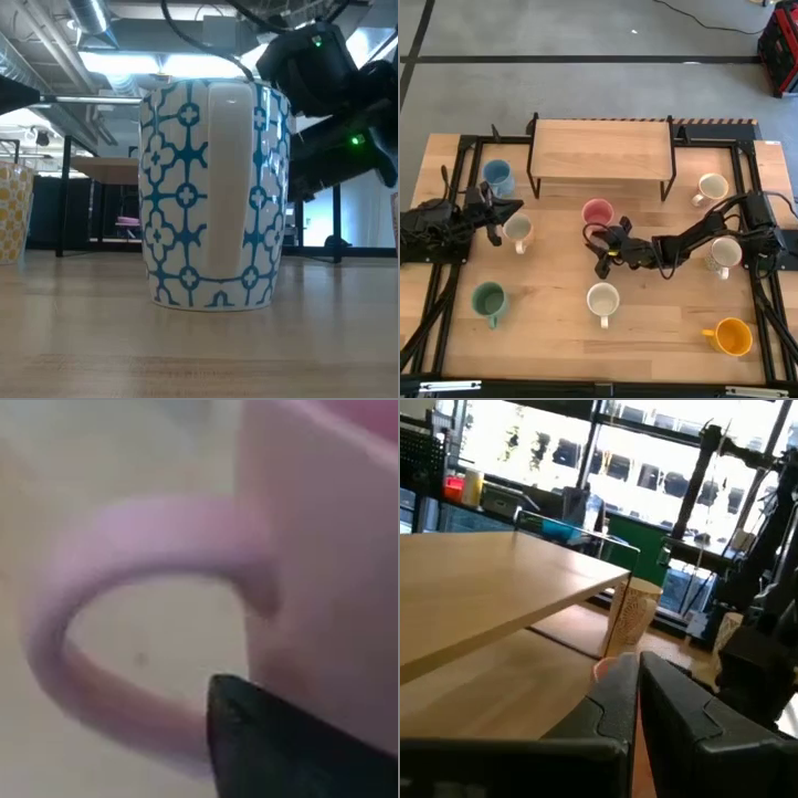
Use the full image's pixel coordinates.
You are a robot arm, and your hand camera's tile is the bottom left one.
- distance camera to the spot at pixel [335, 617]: 8.9 centimetres
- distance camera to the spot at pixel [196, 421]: 26.9 centimetres
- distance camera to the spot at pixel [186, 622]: 18.8 centimetres
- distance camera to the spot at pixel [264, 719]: 9.4 centimetres
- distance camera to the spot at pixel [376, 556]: 8.1 centimetres
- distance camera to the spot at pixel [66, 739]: 15.7 centimetres
